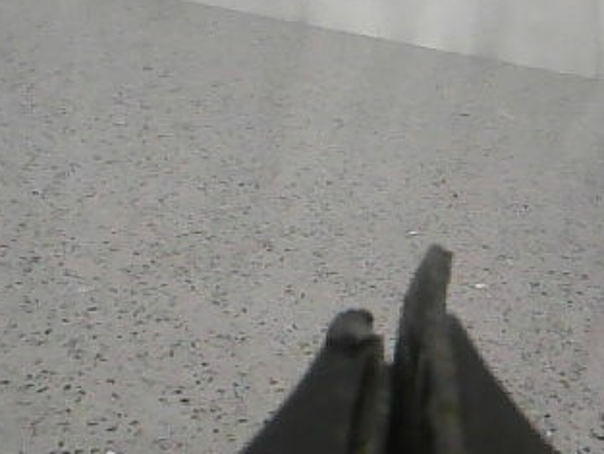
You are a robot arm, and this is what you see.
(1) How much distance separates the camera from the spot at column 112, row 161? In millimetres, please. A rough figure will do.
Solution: The depth is 443 millimetres.
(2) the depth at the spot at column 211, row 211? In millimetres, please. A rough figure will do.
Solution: 408 millimetres or so.
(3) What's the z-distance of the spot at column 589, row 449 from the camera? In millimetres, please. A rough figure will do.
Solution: Looks like 289 millimetres.
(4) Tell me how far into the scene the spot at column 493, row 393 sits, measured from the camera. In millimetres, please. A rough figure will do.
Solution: 99 millimetres from the camera.
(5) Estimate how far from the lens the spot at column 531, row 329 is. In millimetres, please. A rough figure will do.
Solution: It's about 353 millimetres away.
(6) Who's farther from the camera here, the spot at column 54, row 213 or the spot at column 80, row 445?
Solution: The spot at column 54, row 213 sits farther back.
